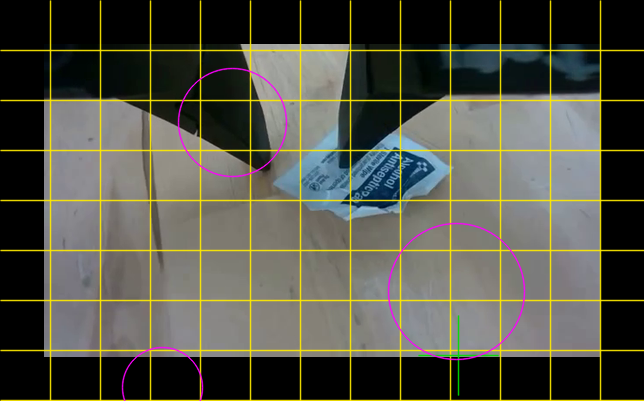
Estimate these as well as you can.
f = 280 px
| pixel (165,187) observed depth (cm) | 8.9 |
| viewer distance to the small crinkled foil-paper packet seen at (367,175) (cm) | 8.9 |
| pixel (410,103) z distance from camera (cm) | 6.1 |
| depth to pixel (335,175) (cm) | 8.9 |
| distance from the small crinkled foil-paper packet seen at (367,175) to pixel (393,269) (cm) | 3.0 |
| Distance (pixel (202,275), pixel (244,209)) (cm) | 2.1 |
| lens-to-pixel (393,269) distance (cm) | 7.3 |
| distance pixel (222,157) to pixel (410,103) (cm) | 6.2 |
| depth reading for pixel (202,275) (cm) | 7.4 |
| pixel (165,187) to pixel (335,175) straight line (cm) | 5.4 |
